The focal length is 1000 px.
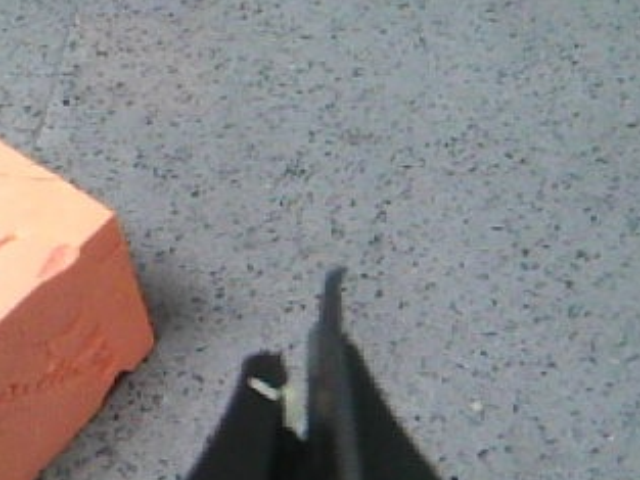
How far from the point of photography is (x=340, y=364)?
4.24 inches

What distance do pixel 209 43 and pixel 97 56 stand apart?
39mm

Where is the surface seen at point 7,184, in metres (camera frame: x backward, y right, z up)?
(-0.231, -0.072, 0.013)

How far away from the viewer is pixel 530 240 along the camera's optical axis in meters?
0.289

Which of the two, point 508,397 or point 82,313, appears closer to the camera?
point 82,313

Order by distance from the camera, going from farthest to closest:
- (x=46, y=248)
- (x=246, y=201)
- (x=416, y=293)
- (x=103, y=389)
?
(x=246, y=201), (x=416, y=293), (x=103, y=389), (x=46, y=248)

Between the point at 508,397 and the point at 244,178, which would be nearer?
the point at 508,397

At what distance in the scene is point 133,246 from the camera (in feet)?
0.961

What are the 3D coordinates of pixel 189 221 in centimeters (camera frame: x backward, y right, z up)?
(-29.8, -3.9, 0.5)

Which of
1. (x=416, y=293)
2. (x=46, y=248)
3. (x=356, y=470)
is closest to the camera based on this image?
(x=356, y=470)

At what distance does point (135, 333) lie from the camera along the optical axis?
0.850ft

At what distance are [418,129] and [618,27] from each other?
0.272 ft

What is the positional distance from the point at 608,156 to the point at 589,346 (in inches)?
2.64

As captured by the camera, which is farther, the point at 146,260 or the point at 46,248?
the point at 146,260

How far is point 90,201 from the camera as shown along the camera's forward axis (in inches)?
8.94

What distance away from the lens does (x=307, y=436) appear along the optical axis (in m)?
0.098

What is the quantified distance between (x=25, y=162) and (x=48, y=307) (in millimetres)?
37

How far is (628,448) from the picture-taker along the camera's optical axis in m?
0.252

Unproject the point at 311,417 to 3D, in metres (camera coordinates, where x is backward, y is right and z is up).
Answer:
(-0.098, -0.001, -0.017)

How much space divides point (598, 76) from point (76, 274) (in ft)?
0.614

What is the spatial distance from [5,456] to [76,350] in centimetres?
2.8

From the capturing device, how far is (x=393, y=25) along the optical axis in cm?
34.5

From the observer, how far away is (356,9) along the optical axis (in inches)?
13.82
